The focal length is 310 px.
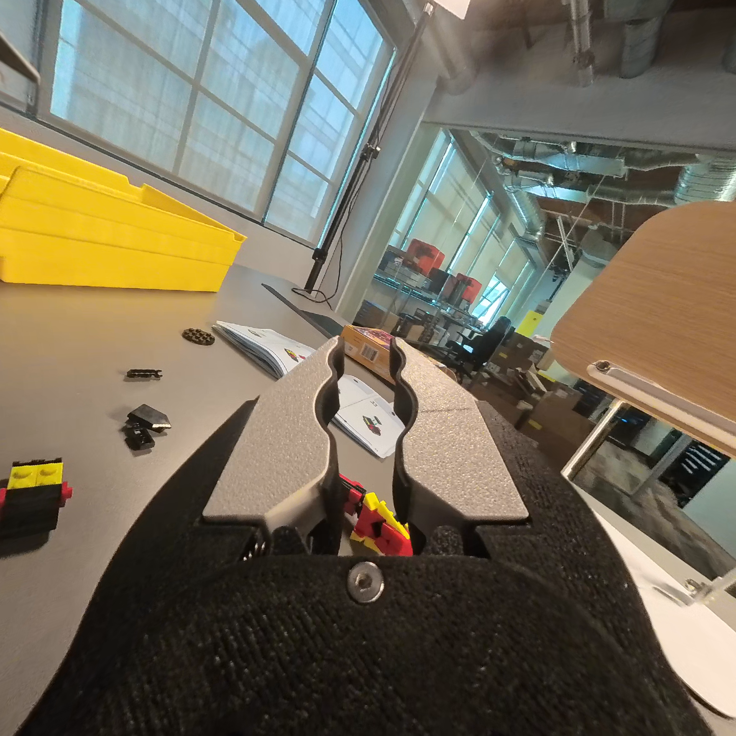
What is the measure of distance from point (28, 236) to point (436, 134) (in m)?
4.001

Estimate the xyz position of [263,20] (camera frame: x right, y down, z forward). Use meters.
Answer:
(-0.775, -2.575, 2.290)

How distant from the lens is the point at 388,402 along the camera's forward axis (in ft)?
1.391

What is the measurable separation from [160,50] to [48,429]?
305.9 centimetres

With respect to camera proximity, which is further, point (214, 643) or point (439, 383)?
point (439, 383)

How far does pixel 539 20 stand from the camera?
7.905ft

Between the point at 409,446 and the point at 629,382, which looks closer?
the point at 409,446

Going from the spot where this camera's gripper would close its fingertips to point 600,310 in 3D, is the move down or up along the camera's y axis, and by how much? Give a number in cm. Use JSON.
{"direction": "up", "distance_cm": 5.3}

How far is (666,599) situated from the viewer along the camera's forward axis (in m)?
0.286

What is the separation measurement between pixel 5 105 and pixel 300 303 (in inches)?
97.50

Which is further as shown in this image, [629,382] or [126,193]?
[126,193]

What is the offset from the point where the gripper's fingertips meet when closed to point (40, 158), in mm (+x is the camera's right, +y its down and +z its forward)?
(-410, -248, 233)

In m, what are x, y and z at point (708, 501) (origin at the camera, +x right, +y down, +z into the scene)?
(3.573, 1.399, 3.243)

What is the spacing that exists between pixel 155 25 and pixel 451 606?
3229 millimetres

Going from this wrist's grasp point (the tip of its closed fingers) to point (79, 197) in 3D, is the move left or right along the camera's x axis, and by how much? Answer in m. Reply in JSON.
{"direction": "left", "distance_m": 0.255}

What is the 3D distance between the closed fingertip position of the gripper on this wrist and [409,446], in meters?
0.082

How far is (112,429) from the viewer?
0.616 feet

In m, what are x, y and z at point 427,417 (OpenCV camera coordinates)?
(0.017, 0.014, 0.089)

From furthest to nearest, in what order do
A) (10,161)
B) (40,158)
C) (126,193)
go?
1. (126,193)
2. (40,158)
3. (10,161)

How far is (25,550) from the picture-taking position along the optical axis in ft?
0.396

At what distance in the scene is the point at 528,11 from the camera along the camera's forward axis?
2374 millimetres

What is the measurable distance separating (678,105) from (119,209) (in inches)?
127.16

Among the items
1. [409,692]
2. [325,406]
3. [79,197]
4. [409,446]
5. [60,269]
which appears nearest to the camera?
[409,692]

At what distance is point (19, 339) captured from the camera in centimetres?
21.9

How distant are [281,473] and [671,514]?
4620mm

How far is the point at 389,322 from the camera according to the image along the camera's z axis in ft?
13.399

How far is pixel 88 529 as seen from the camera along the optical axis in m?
0.136
